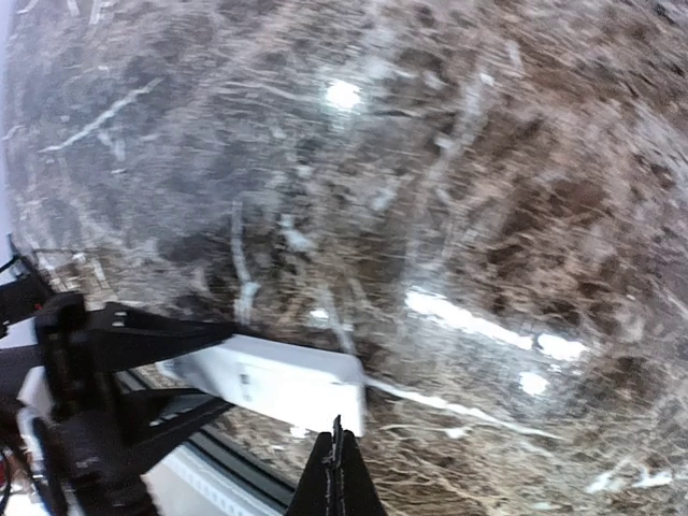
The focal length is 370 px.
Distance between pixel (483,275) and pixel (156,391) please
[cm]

19.7

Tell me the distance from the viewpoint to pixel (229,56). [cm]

15.8

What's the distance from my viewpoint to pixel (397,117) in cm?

12.8

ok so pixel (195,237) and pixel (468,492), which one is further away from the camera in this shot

pixel (195,237)

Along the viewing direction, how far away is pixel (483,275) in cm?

12.7

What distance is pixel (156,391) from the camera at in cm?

20.2

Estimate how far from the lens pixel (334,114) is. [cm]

14.0

